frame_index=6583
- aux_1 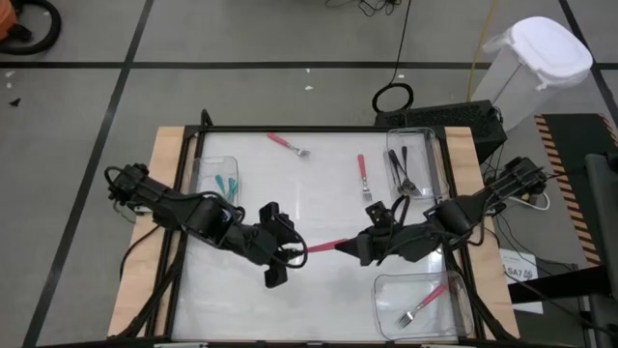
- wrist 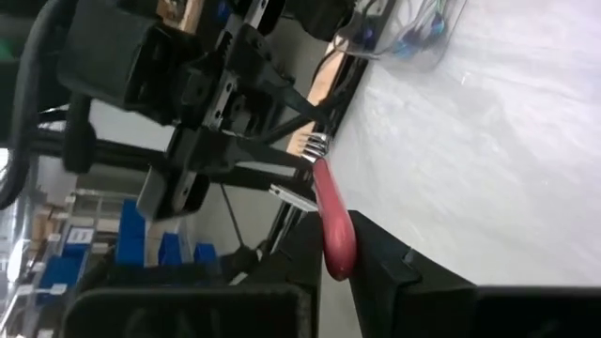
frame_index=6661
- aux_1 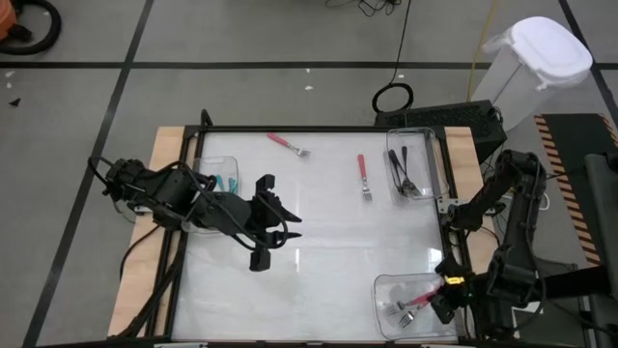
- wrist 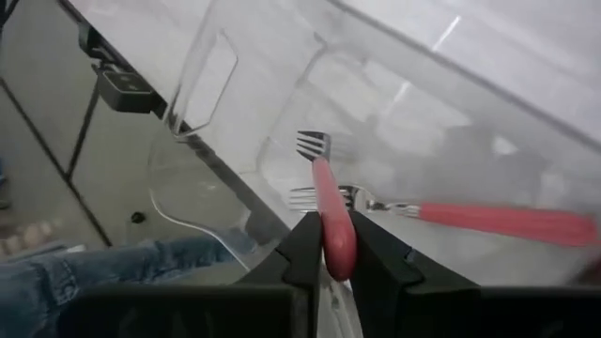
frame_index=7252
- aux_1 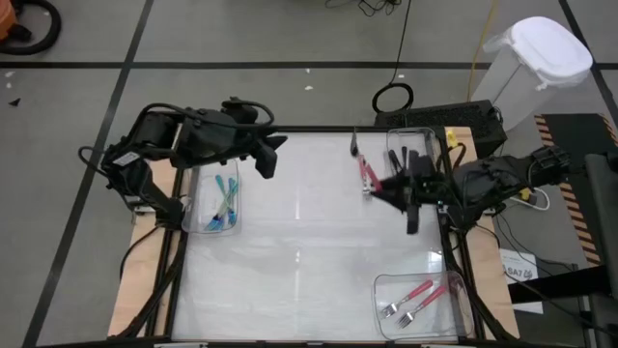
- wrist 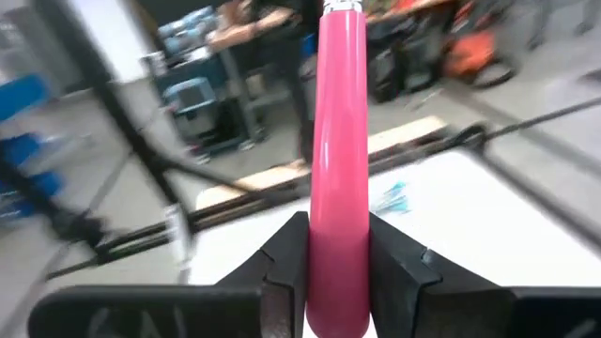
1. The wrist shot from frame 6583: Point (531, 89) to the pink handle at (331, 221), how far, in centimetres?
38.9
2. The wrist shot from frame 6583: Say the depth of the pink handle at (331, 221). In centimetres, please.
9.1
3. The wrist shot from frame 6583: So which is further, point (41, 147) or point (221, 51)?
point (41, 147)
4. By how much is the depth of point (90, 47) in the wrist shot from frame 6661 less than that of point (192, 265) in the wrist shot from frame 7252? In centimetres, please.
25.9
